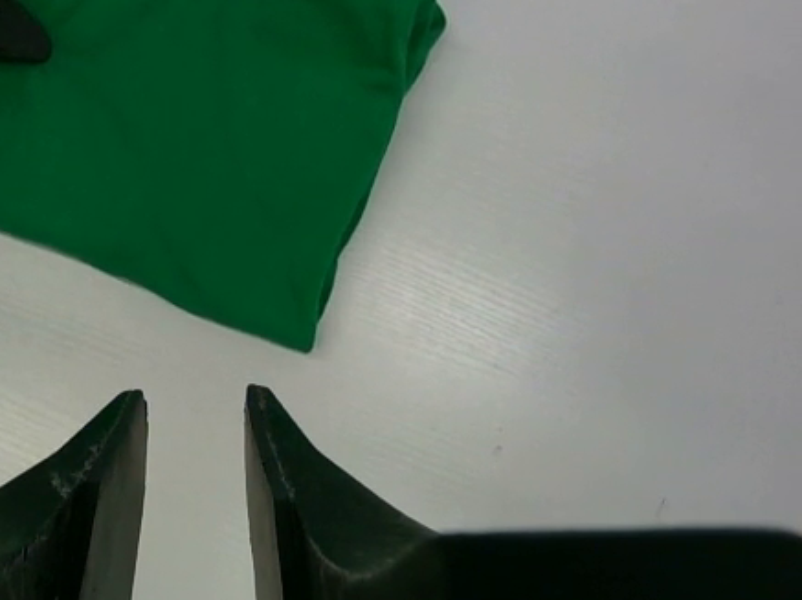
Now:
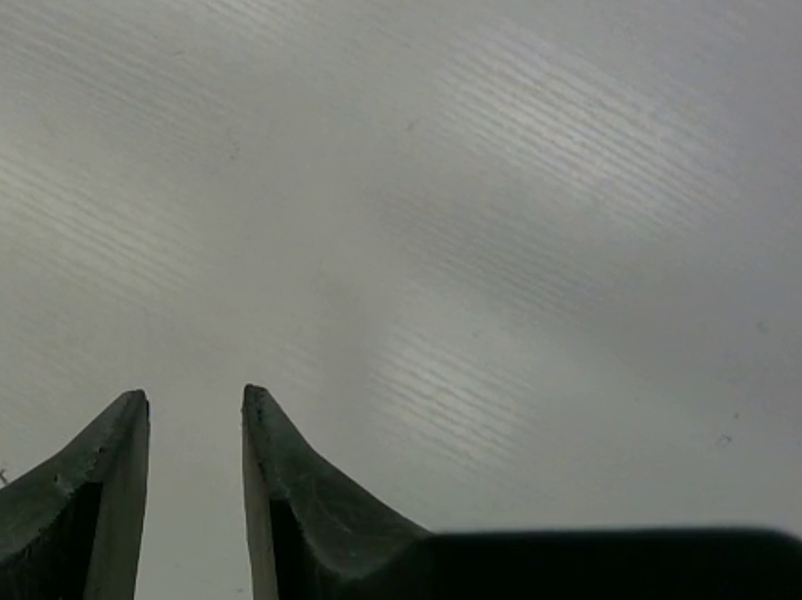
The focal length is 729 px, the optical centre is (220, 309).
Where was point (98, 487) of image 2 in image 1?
on the gripper
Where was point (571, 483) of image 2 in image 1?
[399, 496]
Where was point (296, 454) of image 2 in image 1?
on the gripper
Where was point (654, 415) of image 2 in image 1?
[439, 436]
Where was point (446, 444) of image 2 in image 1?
hidden
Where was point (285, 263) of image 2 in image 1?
[177, 365]
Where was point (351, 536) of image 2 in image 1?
on the gripper
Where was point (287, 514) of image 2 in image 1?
on the gripper
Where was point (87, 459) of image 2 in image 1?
on the gripper
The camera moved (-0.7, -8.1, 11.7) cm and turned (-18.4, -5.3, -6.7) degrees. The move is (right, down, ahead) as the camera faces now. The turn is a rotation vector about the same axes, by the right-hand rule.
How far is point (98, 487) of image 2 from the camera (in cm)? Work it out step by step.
Match in image 1: it moves with the camera, so can't triangulate
Estimated depth ~ 9.4 cm
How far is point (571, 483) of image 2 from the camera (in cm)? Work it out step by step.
Match in image 1: (399, 496)
Lens distortion: small
With the camera's turn undone = (399, 496) rotated by (18.4, 5.3, 6.7) degrees = (456, 283)
Disparity in y = 283 - 483 = -200 px
Pixels from centre = 283 - 309 = -26 px
Depth = (focal length * move down - pixels from centre * move ahead) / disparity = (729 * (-8.1) - (-26) * 11.7) / (-200) = (-5904.9 - (-304.2)) / (-200) = -5600.7 / (-200) = 28.0 cm
